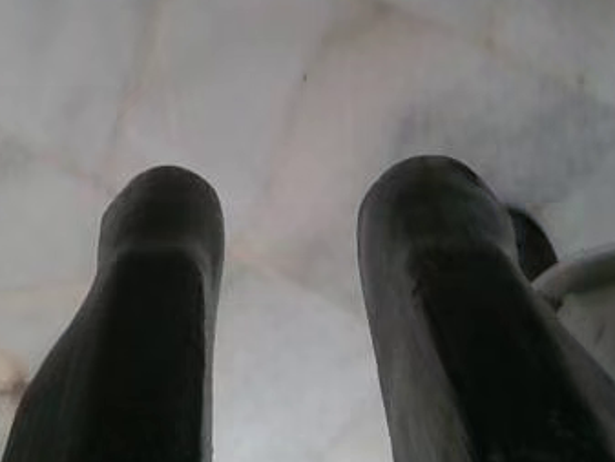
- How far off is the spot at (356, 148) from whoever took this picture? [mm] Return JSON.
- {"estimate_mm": 605}
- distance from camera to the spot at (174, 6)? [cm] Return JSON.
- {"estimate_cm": 60}
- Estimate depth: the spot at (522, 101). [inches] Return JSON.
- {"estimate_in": 23}
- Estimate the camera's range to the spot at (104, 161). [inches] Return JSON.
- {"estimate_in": 25}
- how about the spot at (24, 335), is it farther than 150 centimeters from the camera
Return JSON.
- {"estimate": false}
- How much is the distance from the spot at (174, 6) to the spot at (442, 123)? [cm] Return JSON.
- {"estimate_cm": 24}
